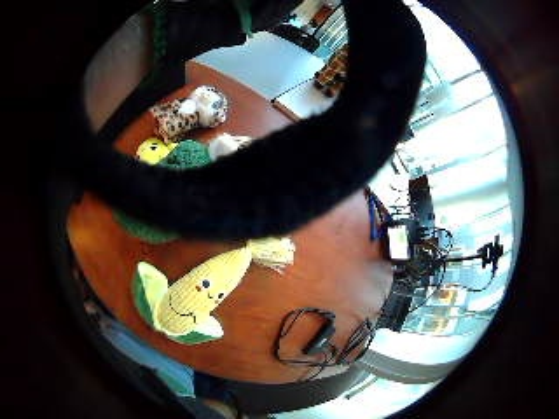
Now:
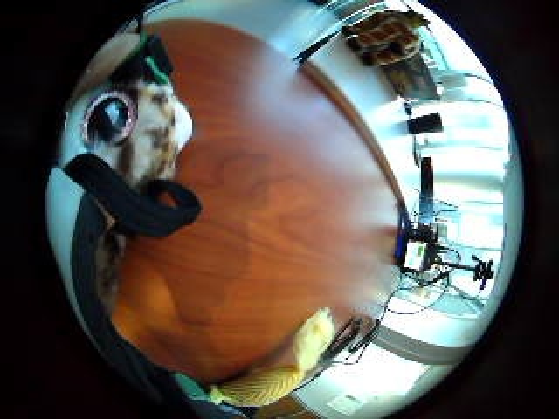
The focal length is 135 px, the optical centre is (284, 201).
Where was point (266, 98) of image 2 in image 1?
[253, 116]
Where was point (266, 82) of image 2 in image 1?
[254, 110]
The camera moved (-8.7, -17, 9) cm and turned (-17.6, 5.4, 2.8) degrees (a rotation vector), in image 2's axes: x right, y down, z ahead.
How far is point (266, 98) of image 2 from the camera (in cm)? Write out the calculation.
Match in image 1: (253, 116)
Lens distortion: too large to triangulate
Estimated depth ≈ 10.3 cm
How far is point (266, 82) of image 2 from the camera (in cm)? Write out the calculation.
Match in image 1: (254, 110)
Lens distortion: too large to triangulate
Estimated depth ≈ 10.0 cm
